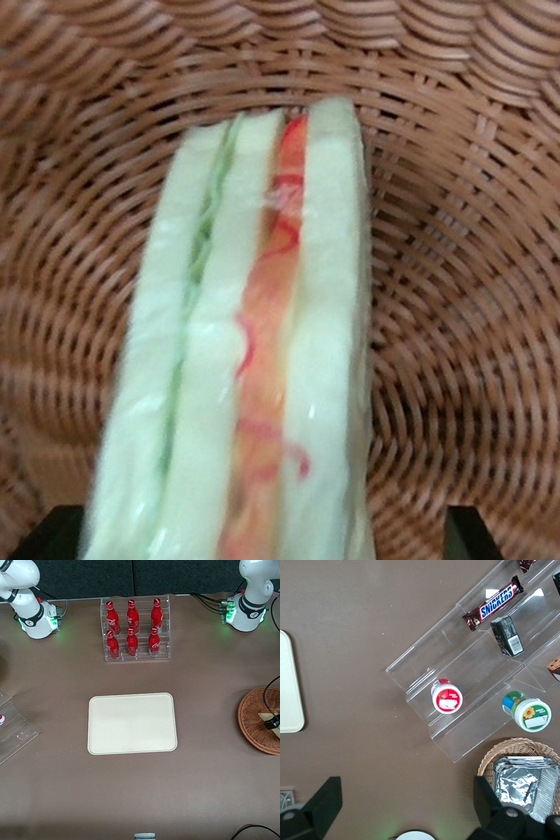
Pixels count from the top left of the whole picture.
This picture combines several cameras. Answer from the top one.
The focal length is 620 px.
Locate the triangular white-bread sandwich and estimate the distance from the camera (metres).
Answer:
(241, 453), 0.113 metres

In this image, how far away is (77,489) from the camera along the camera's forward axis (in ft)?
0.729

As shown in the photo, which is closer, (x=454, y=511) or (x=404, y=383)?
(x=454, y=511)

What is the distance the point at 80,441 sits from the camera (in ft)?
0.708

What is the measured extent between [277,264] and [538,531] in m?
0.138

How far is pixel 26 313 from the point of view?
20.6 cm

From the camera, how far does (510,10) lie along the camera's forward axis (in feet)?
0.434

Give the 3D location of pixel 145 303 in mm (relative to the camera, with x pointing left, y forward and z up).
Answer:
(28, 132, -5)

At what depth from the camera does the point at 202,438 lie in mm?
115

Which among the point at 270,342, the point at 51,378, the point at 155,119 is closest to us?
the point at 270,342

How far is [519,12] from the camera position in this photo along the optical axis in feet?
0.430

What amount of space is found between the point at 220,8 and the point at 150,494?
0.369 feet

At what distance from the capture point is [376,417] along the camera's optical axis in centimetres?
19.1

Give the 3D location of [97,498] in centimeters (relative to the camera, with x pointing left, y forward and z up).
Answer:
(3.4, 11.6, -4.1)

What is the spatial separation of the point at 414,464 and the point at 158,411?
0.349ft

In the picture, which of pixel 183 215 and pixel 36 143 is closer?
pixel 183 215

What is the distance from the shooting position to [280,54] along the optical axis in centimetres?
16.3

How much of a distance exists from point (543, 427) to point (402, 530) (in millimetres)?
60
